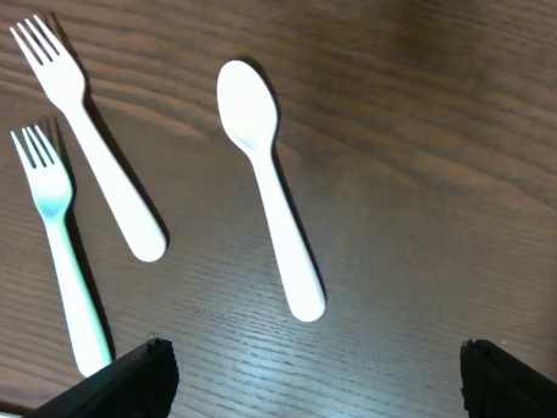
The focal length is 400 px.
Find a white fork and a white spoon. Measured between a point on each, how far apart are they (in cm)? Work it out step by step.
White fork: at (58, 72), depth ≈ 24.1 cm
White spoon: at (247, 105), depth ≈ 23.4 cm
Difference in the image plane ≈ 12.0 cm
Depth difference = 24.1 - 23.4 = 0.7 cm
Total distance = √(difference in the image plane² + depth difference²) = √(12.0² + 0.7²) = 12.0 cm
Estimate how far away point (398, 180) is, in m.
0.243
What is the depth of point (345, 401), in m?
0.253
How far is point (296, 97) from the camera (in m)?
0.241
